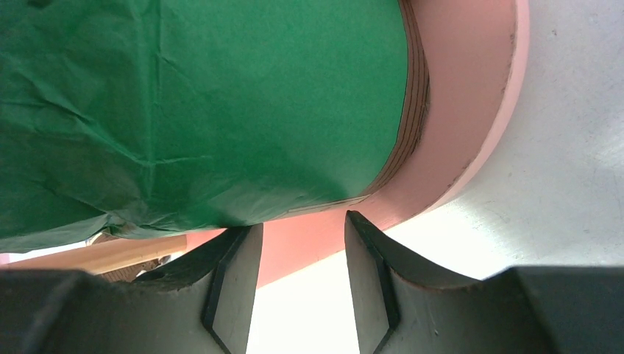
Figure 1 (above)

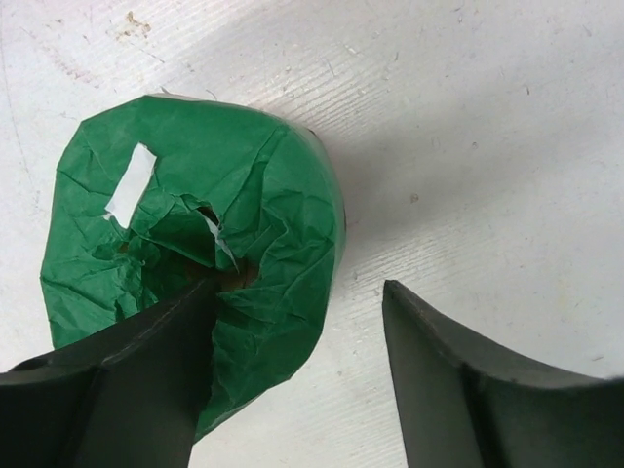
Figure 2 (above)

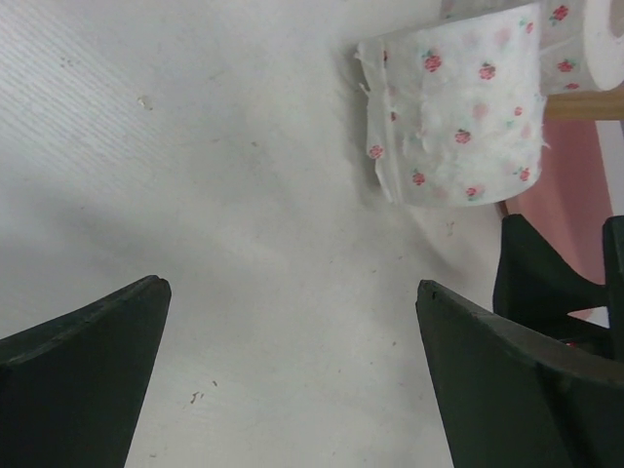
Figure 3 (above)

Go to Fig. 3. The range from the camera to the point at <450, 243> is 0.43 meters.
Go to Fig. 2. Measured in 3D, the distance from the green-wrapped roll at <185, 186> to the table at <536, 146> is 0.19 meters.
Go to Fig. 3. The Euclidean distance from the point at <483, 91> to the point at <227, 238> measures 0.18 meters.
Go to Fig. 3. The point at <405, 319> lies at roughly 0.41 meters from the camera.
